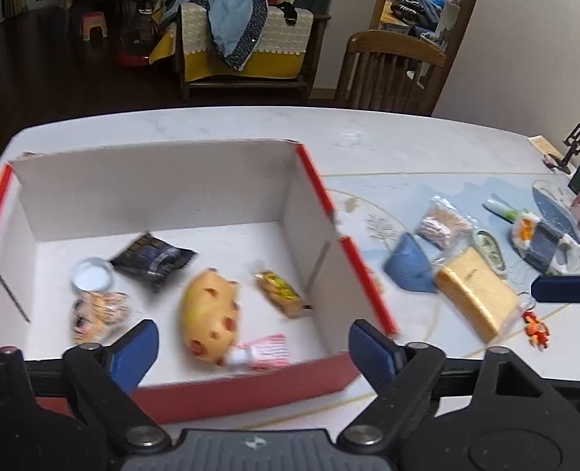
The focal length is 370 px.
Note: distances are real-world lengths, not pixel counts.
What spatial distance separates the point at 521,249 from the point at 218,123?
1.629ft

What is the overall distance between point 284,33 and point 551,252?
1735mm

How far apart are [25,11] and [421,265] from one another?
4871 millimetres

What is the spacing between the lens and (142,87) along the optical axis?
6.443 feet

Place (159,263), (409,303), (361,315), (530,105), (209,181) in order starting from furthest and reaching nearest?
(530,105)
(409,303)
(209,181)
(159,263)
(361,315)

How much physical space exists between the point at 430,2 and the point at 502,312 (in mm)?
3736

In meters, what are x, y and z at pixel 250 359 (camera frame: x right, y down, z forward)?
(-0.029, 0.096, 0.278)

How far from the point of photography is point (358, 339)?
0.133 meters

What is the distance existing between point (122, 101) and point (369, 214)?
1.832 m

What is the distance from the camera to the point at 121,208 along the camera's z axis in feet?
1.119

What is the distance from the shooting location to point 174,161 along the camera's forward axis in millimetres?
325

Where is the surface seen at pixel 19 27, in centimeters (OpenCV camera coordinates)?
(-265.3, -213.1, 258.0)

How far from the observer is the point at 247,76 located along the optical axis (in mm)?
1877

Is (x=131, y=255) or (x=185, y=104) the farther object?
(x=185, y=104)

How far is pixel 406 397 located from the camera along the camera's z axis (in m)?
0.072

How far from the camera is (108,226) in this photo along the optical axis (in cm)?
35.1

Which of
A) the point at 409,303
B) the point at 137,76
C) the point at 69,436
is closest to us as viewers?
the point at 69,436

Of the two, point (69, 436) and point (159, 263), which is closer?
point (69, 436)

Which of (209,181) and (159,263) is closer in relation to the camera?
(159,263)

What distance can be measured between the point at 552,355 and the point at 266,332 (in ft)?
1.208

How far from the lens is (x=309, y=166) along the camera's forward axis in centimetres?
33.5

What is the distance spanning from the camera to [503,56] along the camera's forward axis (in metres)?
0.981

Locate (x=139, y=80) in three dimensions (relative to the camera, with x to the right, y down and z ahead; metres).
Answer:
(-0.898, -0.955, 2.017)
